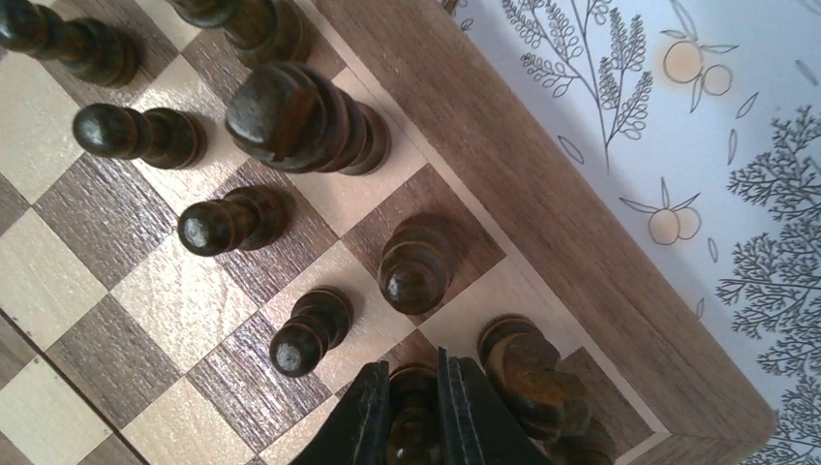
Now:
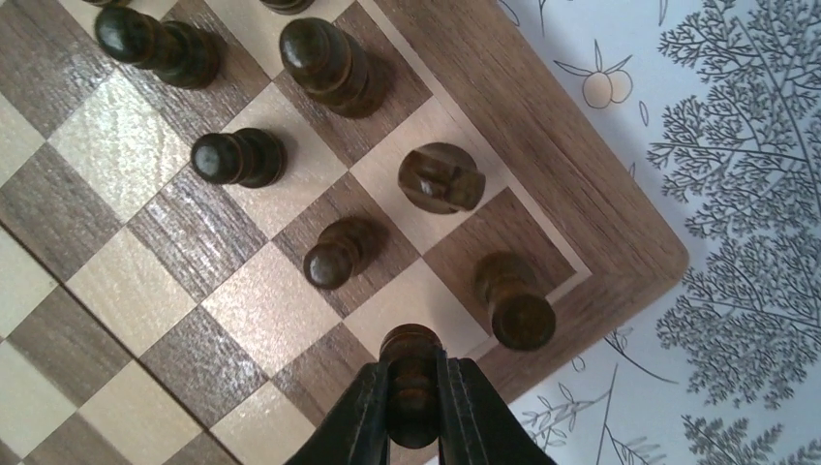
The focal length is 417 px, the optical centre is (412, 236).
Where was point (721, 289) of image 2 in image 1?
[799, 427]
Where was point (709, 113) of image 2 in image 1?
[782, 251]
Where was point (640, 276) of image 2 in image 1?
[723, 438]
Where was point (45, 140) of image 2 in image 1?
[108, 292]
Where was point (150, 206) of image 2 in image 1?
[210, 358]
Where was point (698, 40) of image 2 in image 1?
[769, 179]
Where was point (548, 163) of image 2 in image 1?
[625, 324]
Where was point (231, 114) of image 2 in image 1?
[297, 271]
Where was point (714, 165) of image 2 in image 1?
[788, 301]
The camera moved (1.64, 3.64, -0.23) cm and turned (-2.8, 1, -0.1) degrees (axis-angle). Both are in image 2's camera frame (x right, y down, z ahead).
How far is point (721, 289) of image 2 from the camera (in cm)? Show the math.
Same point in image 1: (799, 427)
Lens distortion: small
Without the rotation = (799, 427) rotated by (2.8, -1, 0.1) degrees = (778, 401)
Parallax in y = 401 - 289 = 112 px
Pixels from centre = 401 - 236 = 165 px
Depth = (focal length × move down - pixels from centre × move ahead) / parallax = (417 × 3.64 - 165 × (-0.23)) / 112 = (1517.88 - (-37.95)) / 112 = 1555.83 / 112 = 13.9 cm
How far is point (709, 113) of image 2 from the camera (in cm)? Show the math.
Same point in image 1: (782, 251)
Lens distortion: small
Without the rotation = (782, 251) rotated by (2.8, -1, 0.1) degrees = (769, 231)
Parallax in y = 231 - 113 = 118 px
Pixels from centre = 231 - 236 = -5 px
Depth = (focal length × move down - pixels from centre × move ahead) / parallax = (417 × 3.64 - (-5) × (-0.23)) / 118 = (1517.88 - 1.15) / 118 = 1516.73 / 118 = 12.9 cm
